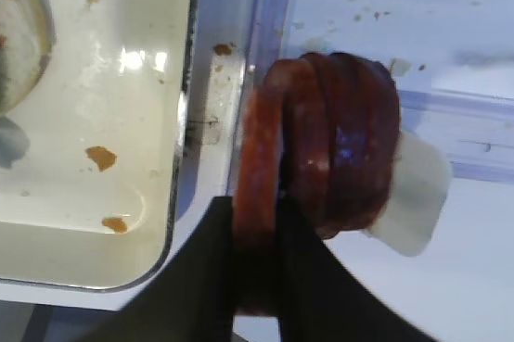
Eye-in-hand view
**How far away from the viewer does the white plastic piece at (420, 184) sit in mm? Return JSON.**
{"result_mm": 134}

